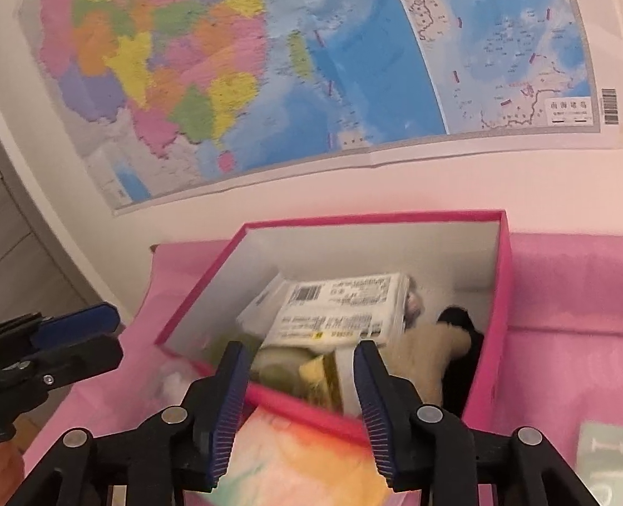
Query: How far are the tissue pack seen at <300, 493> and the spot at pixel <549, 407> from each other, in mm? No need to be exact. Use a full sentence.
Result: distance from the tissue pack seen at <300, 493> to the spot at pixel <549, 407> is roughly 183 mm
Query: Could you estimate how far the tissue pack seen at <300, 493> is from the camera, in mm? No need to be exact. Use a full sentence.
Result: The camera sees the tissue pack seen at <300, 493> at a depth of 169 mm.
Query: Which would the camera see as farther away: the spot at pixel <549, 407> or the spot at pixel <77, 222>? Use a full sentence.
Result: Of the spot at pixel <549, 407> and the spot at pixel <77, 222>, the one with the larger depth is the spot at pixel <77, 222>.
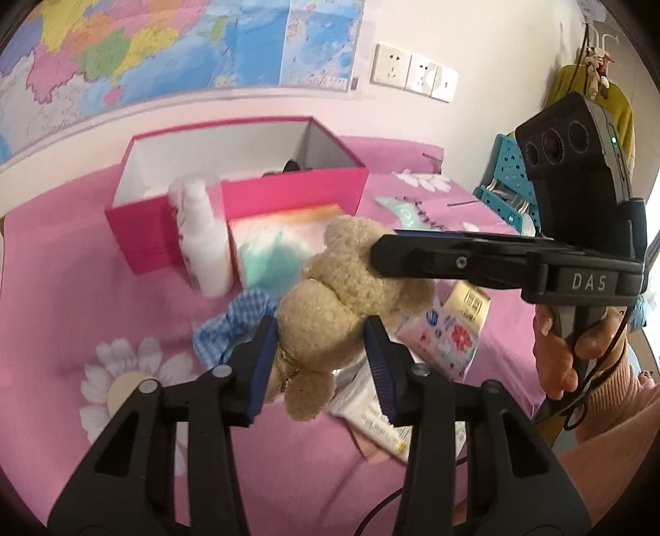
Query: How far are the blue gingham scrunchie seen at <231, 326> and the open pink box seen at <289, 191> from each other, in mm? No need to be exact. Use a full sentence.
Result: distance from the blue gingham scrunchie seen at <231, 326> to the open pink box seen at <289, 191> is roughly 141 mm
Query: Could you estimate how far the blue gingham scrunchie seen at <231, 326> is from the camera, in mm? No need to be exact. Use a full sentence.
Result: The camera sees the blue gingham scrunchie seen at <231, 326> at a depth of 174 mm.
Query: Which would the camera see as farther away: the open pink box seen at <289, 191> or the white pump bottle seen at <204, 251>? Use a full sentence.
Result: Of the open pink box seen at <289, 191> and the white pump bottle seen at <204, 251>, the one with the larger depth is the open pink box.
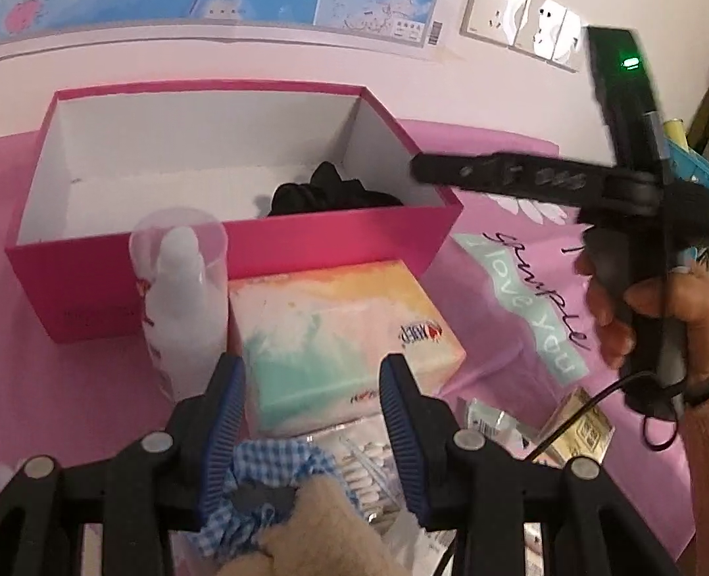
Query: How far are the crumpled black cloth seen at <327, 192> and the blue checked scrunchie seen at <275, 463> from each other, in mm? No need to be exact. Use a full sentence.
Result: distance from the crumpled black cloth seen at <327, 192> to the blue checked scrunchie seen at <275, 463> is roughly 224 mm
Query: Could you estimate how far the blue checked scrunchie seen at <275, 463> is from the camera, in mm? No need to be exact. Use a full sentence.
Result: The camera sees the blue checked scrunchie seen at <275, 463> at a depth of 168 mm.
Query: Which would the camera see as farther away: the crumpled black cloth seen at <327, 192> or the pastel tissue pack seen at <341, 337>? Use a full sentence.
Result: Of the crumpled black cloth seen at <327, 192> and the pastel tissue pack seen at <341, 337>, the one with the larger depth is the crumpled black cloth.
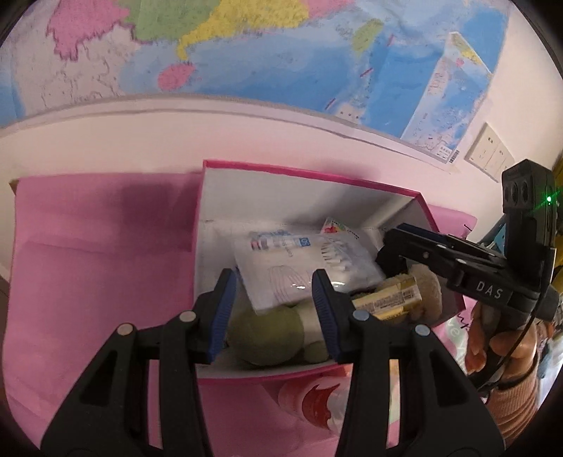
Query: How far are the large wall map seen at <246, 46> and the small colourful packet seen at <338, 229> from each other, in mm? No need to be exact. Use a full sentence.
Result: distance from the large wall map seen at <246, 46> to the small colourful packet seen at <338, 229> is roughly 226 mm
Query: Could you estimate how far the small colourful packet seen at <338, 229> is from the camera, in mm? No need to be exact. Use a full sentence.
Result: The camera sees the small colourful packet seen at <338, 229> at a depth of 260 mm.
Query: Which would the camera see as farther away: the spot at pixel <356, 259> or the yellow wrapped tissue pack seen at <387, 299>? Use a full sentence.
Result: Of the spot at pixel <356, 259> and the yellow wrapped tissue pack seen at <387, 299>, the one with the larger depth is the spot at pixel <356, 259>.
